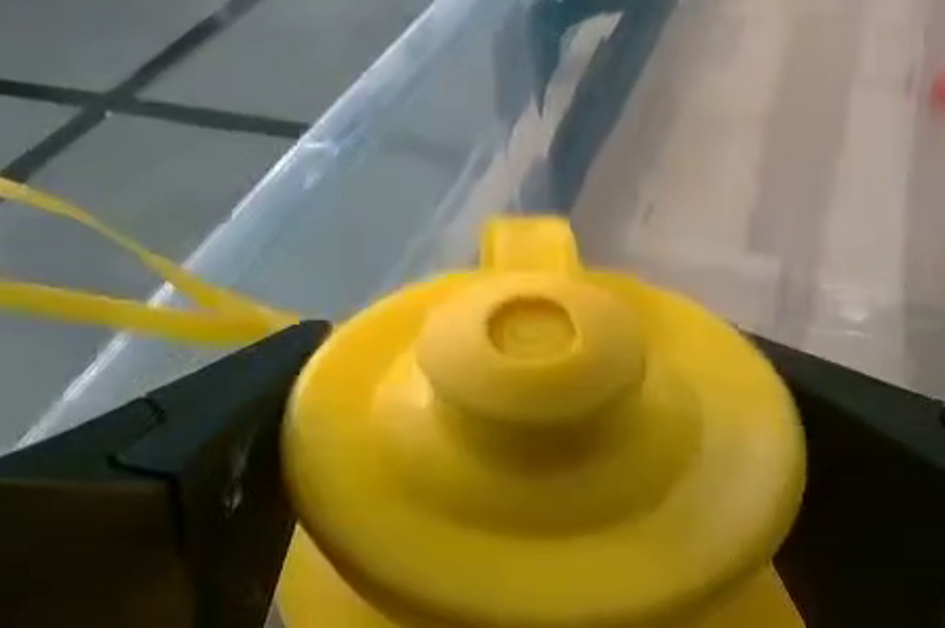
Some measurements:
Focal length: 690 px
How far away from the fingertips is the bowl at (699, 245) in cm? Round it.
I'd need a view that shows the bowl, and this one doesn't.
